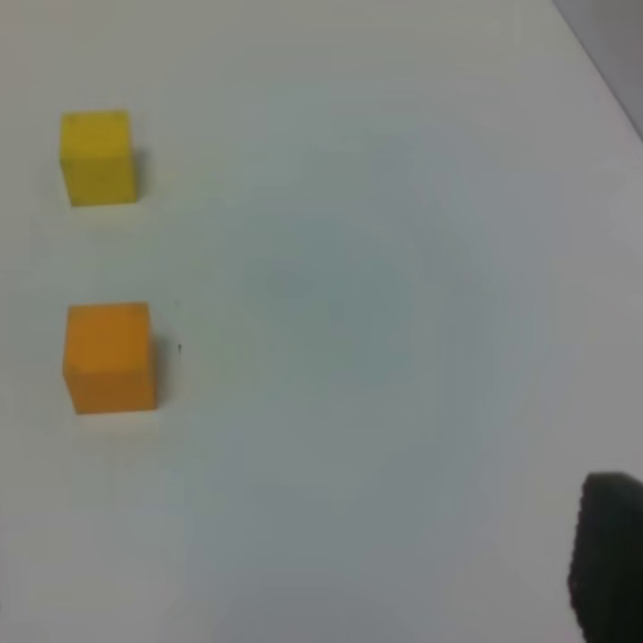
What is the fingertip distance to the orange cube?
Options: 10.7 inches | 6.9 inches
10.7 inches
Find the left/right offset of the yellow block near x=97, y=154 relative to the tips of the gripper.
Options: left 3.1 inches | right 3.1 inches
left 3.1 inches
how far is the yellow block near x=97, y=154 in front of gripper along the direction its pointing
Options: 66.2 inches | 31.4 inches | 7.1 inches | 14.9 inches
14.9 inches
